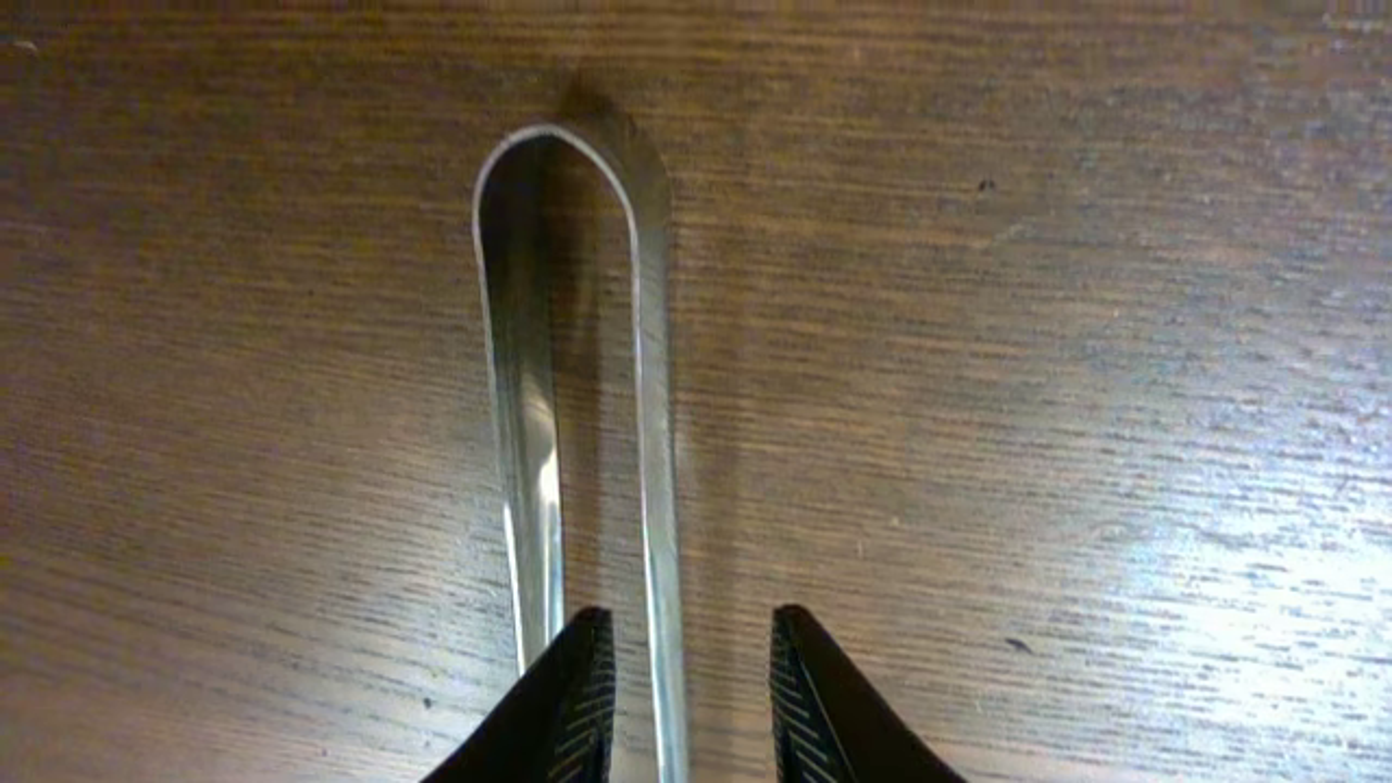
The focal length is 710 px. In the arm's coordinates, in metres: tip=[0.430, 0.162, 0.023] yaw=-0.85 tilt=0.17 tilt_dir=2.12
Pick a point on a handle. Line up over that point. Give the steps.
Handle: pixel (533, 414)
Spot straight below the gripper: (725, 512)
Gap right in the picture: about -0.033 m
Gap up in the picture: about 0.017 m
Picture right, in the arm's axes = (cos(yaw), sin(yaw)) = (cos(-0.85), sin(-0.85)) = (0.660, -0.751)
Picture up, in the arm's axes = (-sin(yaw), cos(yaw)) = (0.751, 0.660)
Move = gap right * picture right + gap up * picture up = -0.033 * (0.660, -0.751) + 0.017 * (0.751, 0.660) = (-0.009, 0.036) m
Target = tip + move = (0.430, 0.162) + (-0.009, 0.036) = (0.421, 0.198) m
Distance to move = sqrt((-0.009)^2 + 0.036^2) = 0.037 m
Lined up before the move (within 0.02 m)? 0.037 >= 0.02, so no
